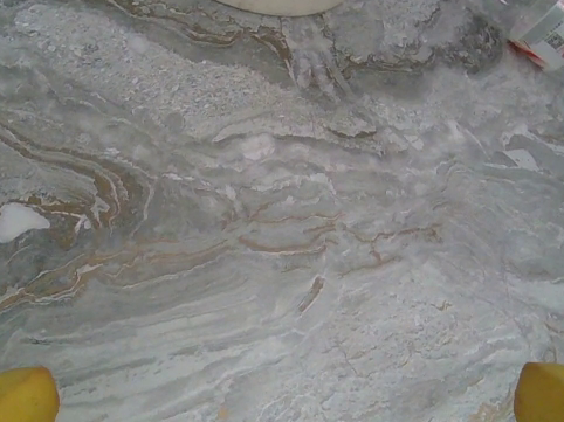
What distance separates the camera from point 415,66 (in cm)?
36.9

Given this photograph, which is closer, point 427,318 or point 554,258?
point 427,318

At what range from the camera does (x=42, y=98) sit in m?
0.234

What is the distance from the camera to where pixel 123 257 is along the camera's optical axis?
0.218 meters

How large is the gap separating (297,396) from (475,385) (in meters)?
0.116

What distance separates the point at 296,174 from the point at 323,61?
100 millimetres

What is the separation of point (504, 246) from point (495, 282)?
3.3 cm

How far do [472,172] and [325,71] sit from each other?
0.434 feet

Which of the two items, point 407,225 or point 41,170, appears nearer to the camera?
point 41,170

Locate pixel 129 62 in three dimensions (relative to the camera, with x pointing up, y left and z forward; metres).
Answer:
(0.085, 0.088, 0.263)

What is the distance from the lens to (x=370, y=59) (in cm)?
35.0

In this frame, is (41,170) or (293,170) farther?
(293,170)

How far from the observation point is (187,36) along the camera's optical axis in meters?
0.288

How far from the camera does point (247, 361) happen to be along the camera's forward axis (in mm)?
222

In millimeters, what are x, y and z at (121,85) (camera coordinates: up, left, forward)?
(70, 89, 255)

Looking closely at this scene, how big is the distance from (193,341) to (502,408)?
0.621 ft

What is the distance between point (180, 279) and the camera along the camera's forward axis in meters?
0.224

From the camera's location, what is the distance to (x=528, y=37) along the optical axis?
416 mm

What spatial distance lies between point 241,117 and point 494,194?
7.84 inches

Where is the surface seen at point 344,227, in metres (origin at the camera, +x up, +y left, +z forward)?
(-0.010, -0.038, 0.277)

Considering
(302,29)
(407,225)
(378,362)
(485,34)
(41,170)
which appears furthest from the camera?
(485,34)

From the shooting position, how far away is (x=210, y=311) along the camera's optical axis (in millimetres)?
224

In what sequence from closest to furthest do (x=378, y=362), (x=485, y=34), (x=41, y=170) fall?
(x=41, y=170)
(x=378, y=362)
(x=485, y=34)
